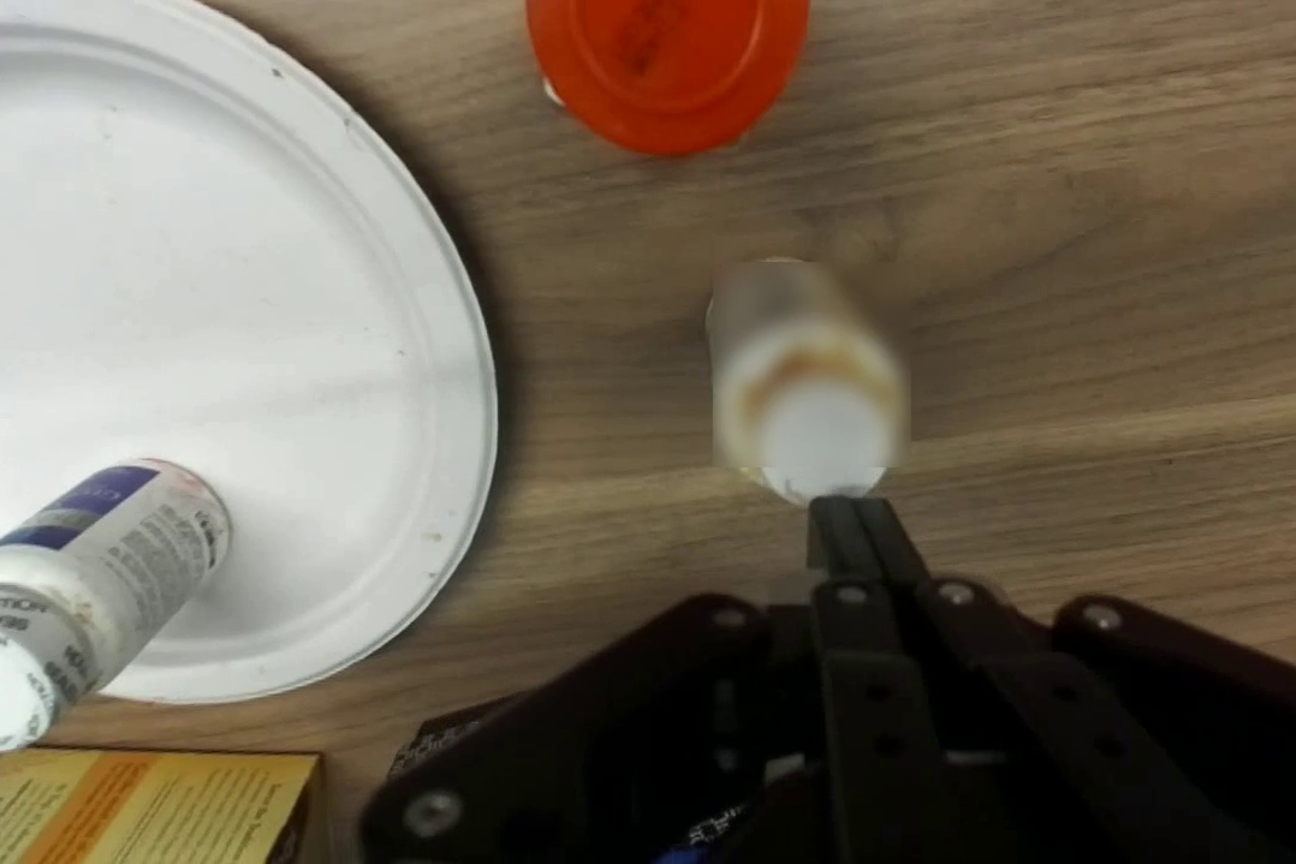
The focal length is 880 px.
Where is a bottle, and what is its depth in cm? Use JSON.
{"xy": [51, 607], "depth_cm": 21.4}
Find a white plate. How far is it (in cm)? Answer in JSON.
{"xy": [201, 309], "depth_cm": 25.6}
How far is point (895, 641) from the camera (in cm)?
11.4
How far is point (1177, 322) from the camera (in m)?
0.27
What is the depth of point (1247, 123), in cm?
24.5
